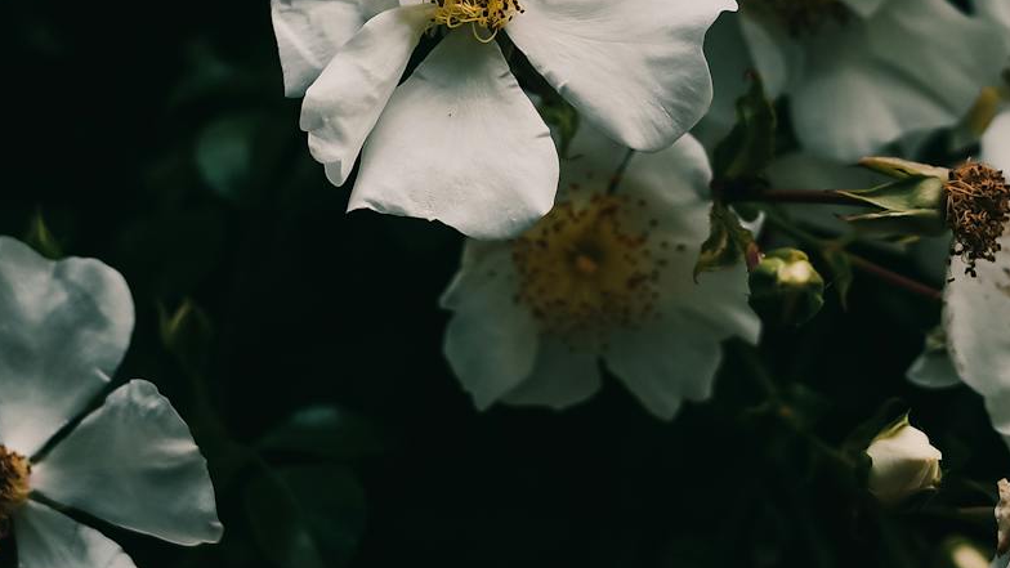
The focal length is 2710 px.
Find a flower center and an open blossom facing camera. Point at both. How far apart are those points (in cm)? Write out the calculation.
Flower center: at (589, 271), depth ≈ 29.7 cm
Open blossom facing camera: at (12, 495), depth ≈ 28.8 cm
Difference in the image plane ≈ 6.6 cm
Depth difference = 29.7 − 28.8 = 0.9 cm
Straight-line distance = √(difference in the image plane² + depth difference²) = √(6.6² + 0.9²) = 6.7 cm
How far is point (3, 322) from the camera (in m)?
0.29
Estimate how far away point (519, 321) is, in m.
0.29
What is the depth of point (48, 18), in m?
0.35
